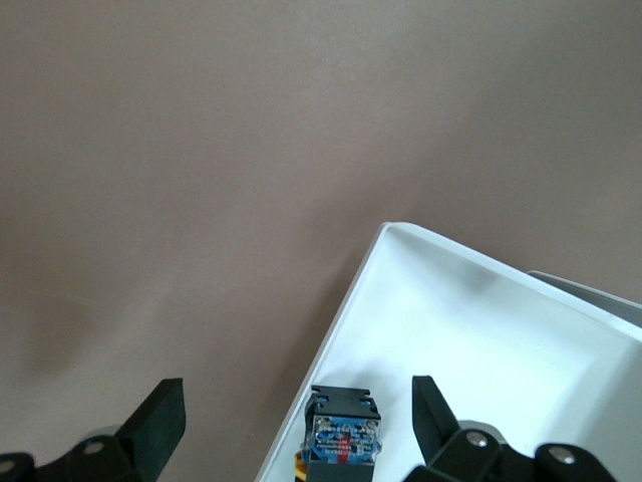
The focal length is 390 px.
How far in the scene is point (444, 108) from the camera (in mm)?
271

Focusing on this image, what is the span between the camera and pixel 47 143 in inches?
10.11

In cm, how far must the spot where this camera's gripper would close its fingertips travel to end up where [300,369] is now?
13.4

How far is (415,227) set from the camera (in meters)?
0.181

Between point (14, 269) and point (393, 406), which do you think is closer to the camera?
point (393, 406)

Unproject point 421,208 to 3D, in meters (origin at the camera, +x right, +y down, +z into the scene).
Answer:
(0.071, -0.025, 0.281)

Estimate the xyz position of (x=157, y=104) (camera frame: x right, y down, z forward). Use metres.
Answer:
(-0.111, -0.092, 0.258)

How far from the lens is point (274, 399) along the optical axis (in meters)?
0.295

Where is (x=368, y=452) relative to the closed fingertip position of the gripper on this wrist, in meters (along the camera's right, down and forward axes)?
(0.033, 0.041, 0.021)

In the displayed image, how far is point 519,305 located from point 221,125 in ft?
0.705

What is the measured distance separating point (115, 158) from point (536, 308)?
10.89 inches

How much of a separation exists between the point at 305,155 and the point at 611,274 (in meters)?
0.253

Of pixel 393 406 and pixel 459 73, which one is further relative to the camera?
pixel 459 73

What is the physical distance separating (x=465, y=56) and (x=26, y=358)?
380mm

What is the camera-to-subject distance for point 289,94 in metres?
0.262

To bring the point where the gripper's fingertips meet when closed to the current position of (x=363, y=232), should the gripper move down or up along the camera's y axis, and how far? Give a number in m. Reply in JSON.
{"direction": "up", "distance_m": 0.067}

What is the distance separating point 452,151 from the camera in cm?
27.6

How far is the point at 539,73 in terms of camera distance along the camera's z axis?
0.891ft

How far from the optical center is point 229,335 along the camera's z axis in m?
0.286

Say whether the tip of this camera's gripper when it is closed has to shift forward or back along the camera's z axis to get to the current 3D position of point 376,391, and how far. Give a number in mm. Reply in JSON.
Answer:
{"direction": "forward", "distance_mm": 48}

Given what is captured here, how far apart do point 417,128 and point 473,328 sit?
142mm

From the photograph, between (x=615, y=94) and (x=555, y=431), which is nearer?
(x=555, y=431)

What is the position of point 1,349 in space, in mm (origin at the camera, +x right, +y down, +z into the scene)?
(-231, 77, 277)

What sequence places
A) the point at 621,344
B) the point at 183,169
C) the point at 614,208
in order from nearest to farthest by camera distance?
the point at 621,344, the point at 183,169, the point at 614,208

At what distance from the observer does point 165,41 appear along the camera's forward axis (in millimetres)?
252

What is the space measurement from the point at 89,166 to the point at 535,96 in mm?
314

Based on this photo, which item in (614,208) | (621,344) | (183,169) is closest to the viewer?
(621,344)
